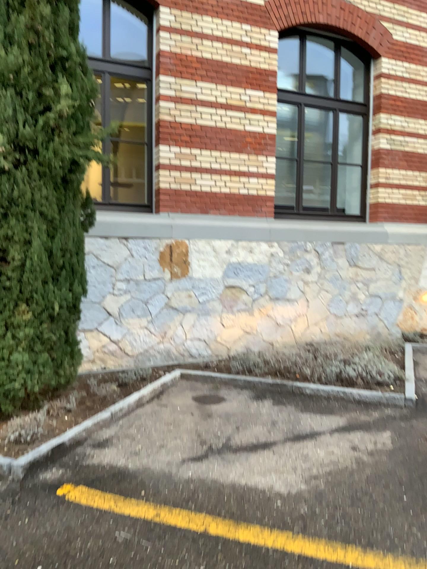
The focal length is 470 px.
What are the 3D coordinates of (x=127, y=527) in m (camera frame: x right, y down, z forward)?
(-0.45, 1.30, 2.48)

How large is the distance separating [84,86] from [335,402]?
3418mm

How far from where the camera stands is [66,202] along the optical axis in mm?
3520

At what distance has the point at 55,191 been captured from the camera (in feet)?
11.2

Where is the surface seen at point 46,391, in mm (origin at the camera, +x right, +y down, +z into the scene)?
(-1330, 906, 3801)

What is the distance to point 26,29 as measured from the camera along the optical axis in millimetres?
3184

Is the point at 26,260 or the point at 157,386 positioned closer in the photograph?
the point at 26,260

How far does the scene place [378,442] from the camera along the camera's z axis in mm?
3529

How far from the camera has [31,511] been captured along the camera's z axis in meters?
2.62

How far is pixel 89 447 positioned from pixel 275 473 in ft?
4.40

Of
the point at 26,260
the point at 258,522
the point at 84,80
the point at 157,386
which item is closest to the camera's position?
the point at 258,522

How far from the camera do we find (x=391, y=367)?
15.8ft

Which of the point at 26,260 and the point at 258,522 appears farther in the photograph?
the point at 26,260

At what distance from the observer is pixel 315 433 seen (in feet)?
12.2

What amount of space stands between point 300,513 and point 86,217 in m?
2.71

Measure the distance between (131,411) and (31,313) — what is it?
1291mm

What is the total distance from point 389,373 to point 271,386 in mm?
1182

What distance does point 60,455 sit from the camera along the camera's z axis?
324 centimetres

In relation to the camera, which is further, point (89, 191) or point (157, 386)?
point (157, 386)

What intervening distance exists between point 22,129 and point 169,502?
259 centimetres

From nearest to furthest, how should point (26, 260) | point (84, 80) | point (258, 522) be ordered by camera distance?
point (258, 522) < point (26, 260) < point (84, 80)

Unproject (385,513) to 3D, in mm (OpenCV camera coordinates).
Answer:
(946, 1293, 2605)

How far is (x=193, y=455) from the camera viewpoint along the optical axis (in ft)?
10.9
